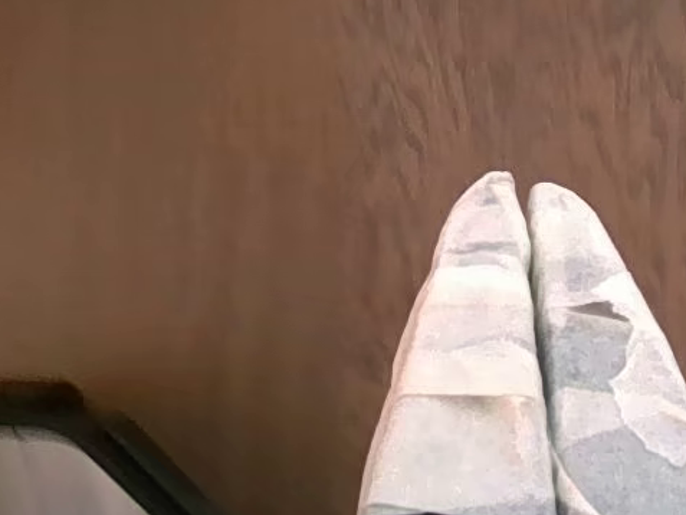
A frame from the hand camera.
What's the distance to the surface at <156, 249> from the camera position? Around 76.2 cm.
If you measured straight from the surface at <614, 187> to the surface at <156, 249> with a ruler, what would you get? Around 36.7 cm.
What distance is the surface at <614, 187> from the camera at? Around 70.8 cm.
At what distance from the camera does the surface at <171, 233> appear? Around 76.1 cm.
